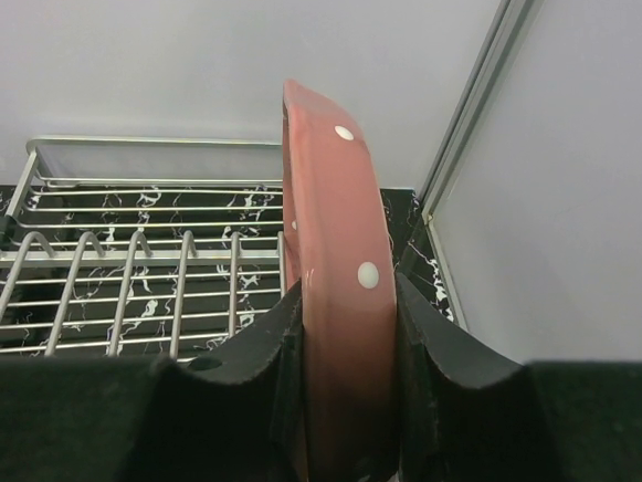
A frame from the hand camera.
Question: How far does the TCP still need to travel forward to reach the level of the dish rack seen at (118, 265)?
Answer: 208 mm

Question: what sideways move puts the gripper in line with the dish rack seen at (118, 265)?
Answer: 277 mm left

